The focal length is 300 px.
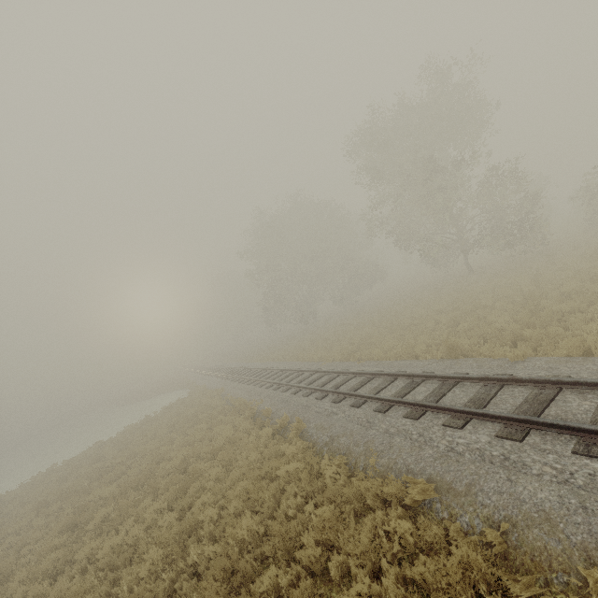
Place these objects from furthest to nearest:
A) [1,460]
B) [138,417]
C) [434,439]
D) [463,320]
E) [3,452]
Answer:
[3,452] → [1,460] → [138,417] → [463,320] → [434,439]

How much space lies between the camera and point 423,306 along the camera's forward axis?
2266 cm

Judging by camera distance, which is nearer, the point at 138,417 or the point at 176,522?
the point at 176,522

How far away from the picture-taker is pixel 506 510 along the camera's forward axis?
4629mm

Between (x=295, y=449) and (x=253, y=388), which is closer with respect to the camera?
(x=295, y=449)

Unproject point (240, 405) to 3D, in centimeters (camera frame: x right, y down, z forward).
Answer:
(-323, 593, 1656)

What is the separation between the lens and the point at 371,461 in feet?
23.6

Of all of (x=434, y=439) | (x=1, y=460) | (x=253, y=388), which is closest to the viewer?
(x=434, y=439)

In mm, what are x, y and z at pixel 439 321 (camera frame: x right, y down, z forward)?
(8003, 1303, 17016)

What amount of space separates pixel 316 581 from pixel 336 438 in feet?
12.3

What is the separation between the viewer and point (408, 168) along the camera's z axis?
2394cm

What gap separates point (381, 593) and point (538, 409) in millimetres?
4521

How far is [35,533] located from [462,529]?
50.7ft

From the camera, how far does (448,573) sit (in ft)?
14.4

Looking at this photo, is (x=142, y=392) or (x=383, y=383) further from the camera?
(x=142, y=392)

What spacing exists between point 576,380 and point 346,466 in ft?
17.9

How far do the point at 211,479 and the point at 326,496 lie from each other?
5.10 metres

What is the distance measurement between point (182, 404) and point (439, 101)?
103 ft

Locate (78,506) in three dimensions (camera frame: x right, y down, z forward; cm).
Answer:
(-966, 913, 1312)

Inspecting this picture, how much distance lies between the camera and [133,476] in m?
13.7

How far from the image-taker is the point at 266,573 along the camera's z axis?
538cm
